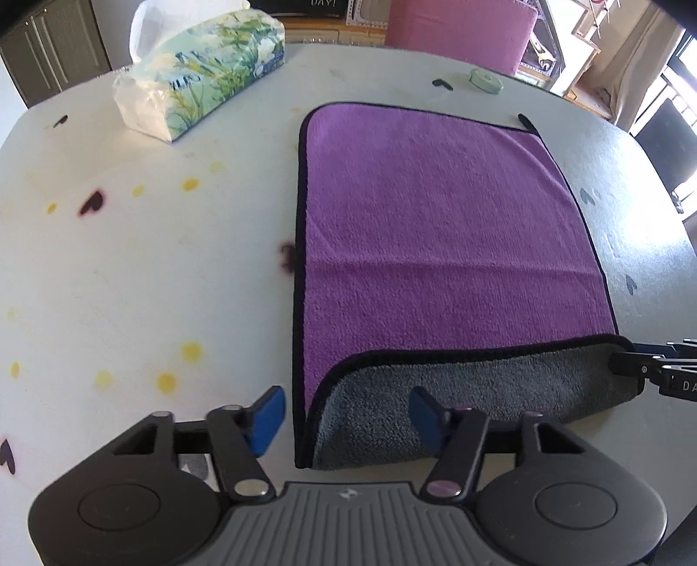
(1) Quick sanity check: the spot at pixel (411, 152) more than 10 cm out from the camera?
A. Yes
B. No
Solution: A
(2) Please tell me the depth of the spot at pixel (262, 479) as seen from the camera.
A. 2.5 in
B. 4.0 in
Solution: A
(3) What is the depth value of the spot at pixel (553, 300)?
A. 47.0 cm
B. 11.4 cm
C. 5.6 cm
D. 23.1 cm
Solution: D
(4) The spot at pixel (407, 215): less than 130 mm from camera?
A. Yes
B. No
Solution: B
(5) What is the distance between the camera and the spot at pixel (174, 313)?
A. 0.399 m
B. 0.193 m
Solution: B
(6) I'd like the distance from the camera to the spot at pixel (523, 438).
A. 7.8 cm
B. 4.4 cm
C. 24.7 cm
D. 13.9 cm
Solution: A
